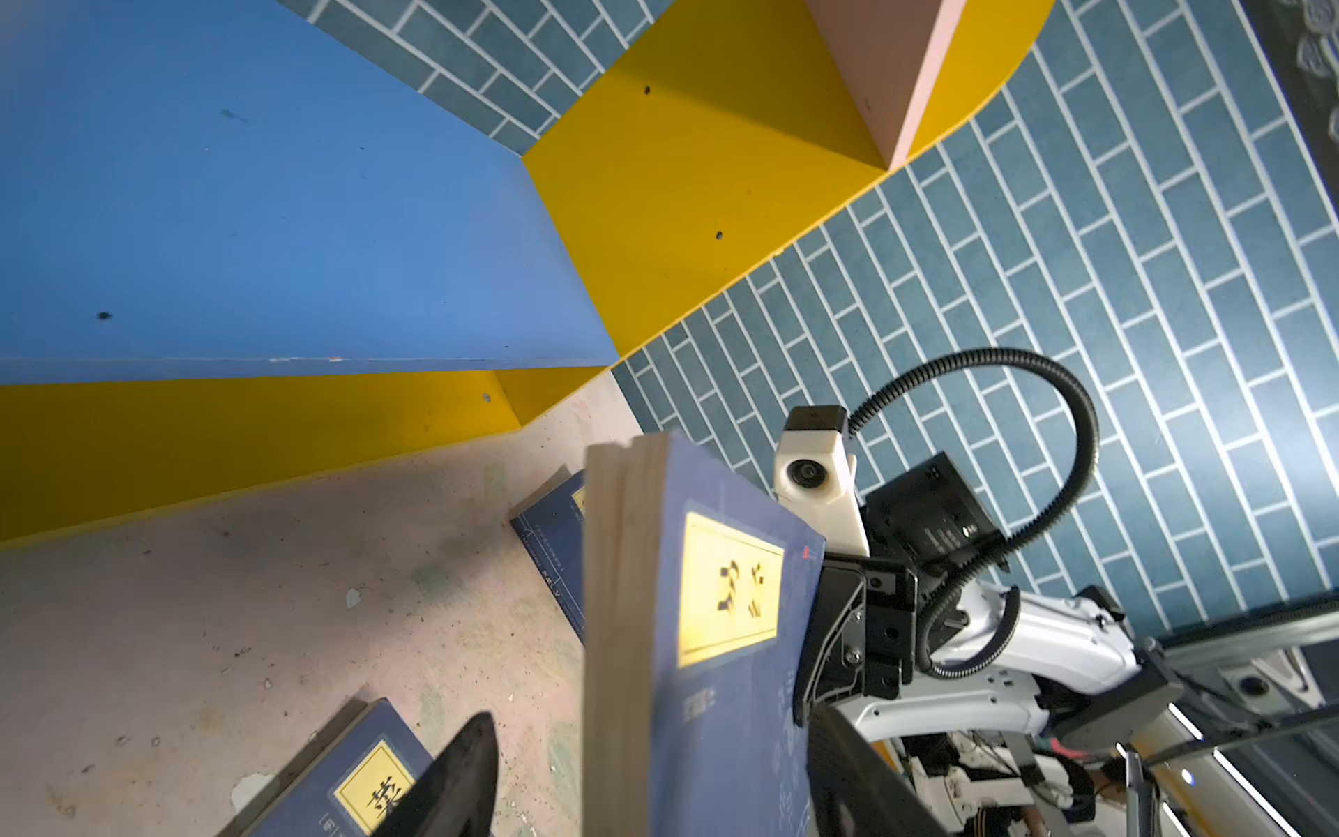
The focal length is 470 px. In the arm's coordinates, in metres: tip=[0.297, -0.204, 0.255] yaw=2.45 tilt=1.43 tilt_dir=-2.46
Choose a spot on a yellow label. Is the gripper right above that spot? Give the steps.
Yellow label: at (732, 565)
Going straight down, the gripper lands at: (647, 729)
Error right in the picture ≈ 0.010 m
Error up in the picture ≈ 0.035 m
Picture right, in the arm's axes = (cos(yaw), sin(yaw)) = (cos(2.45), sin(2.45)) = (-0.770, 0.638)
Picture up, in the arm's axes = (-sin(yaw), cos(yaw)) = (-0.638, -0.770)
Move = error right × picture right + error up × picture up = 0.010 × (-0.770, 0.638) + 0.035 × (-0.638, -0.770) = (-0.030, -0.021) m
Goal = tip + move = (0.297, -0.204) + (-0.030, -0.021) = (0.267, -0.225) m
Distance to move = √((-0.030)² + (-0.021)²) = 0.037 m
Lined up (within 0.02 m)? 0.037 ≥ 0.02, so no
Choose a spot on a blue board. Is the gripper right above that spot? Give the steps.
Blue board: at (244, 196)
Going straight down, the gripper lands at: (647, 729)
Error right in the picture ≈ -0.135 m
Error up in the picture ≈ 0.168 m
Picture right, in the arm's axes = (cos(yaw), sin(yaw)) = (cos(2.45), sin(2.45)) = (-0.770, 0.638)
Picture up, in the arm's axes = (-sin(yaw), cos(yaw)) = (-0.638, -0.770)
Move = error right × picture right + error up × picture up = -0.135 × (-0.770, 0.638) + 0.168 × (-0.638, -0.770) = (-0.003, -0.215) m
Goal = tip + move = (0.297, -0.204) + (-0.003, -0.215) = (0.294, -0.419) m
Distance to move = √((-0.003)² + (-0.215)²) = 0.215 m
Lined up (within 0.02 m)? 0.215 ≥ 0.02, so no
